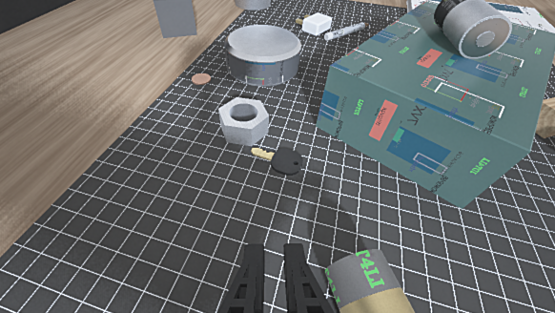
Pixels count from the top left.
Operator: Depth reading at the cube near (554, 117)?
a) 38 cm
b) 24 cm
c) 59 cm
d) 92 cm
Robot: b) 24 cm
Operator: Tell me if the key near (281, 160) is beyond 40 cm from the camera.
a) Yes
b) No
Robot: b) No
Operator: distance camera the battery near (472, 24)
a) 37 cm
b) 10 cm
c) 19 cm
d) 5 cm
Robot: c) 19 cm
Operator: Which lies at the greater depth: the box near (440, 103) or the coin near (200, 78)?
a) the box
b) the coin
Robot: b) the coin
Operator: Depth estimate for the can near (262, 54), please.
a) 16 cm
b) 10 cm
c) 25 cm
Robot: c) 25 cm
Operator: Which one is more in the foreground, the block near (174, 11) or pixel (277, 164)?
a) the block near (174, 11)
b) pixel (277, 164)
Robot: b) pixel (277, 164)
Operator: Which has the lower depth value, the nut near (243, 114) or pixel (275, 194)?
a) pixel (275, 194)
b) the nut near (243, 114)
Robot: a) pixel (275, 194)
